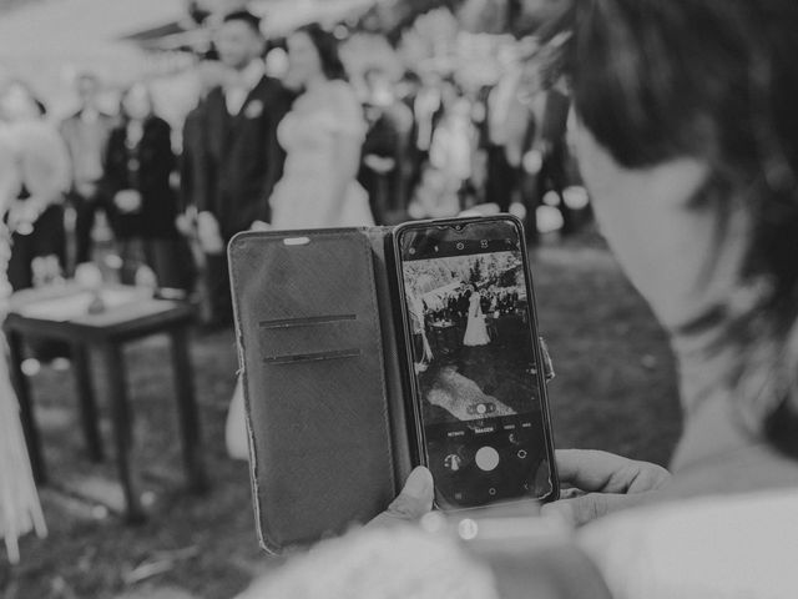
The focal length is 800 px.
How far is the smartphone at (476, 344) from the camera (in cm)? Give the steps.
Opposite edges: (459, 218), (494, 505)
Actual size across the line of sight ≈ 32.1 cm
Size in pixels = √((494 − 459)² + (505 − 218)²) = 289 px
Distance = focal length × actual size / size in pixels = 800 × 32.1 / 289 = 88.9 cm
